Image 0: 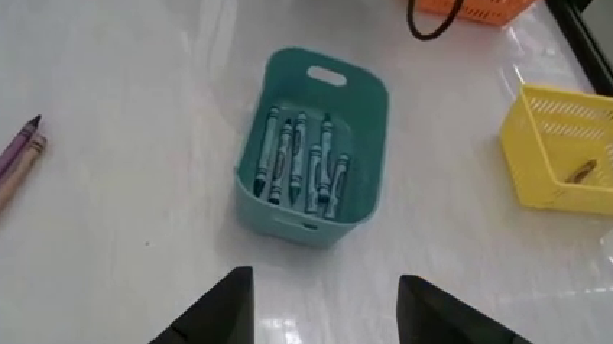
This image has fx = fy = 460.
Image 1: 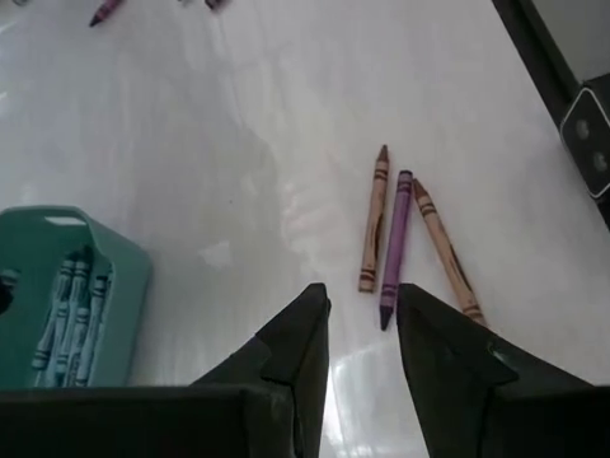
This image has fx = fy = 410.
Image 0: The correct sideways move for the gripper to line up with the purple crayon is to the left.
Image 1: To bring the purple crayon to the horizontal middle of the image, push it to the left.
